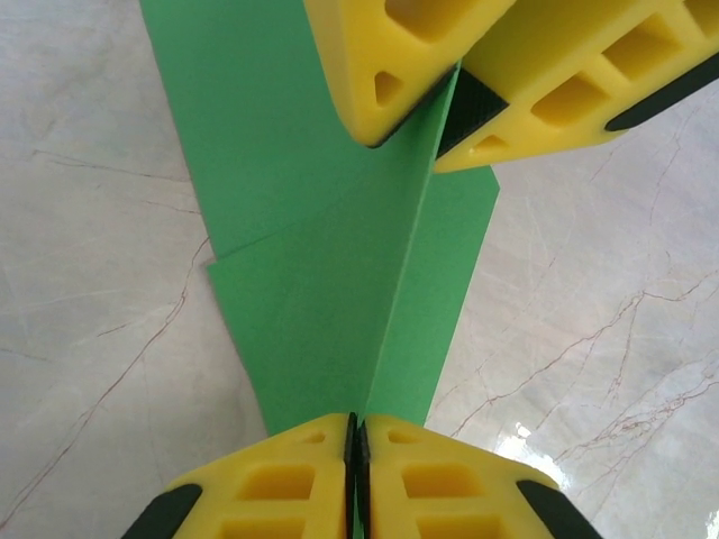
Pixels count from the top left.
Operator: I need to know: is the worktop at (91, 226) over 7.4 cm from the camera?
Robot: Yes.
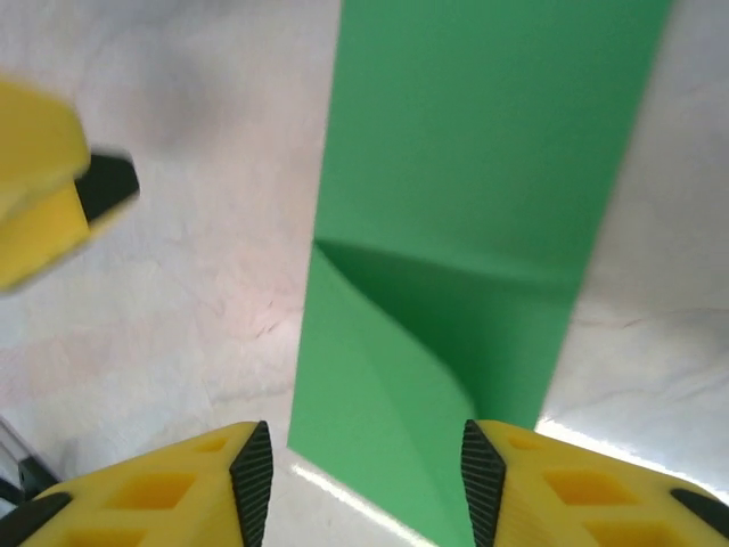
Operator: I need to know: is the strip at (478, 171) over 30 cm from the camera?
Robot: No.
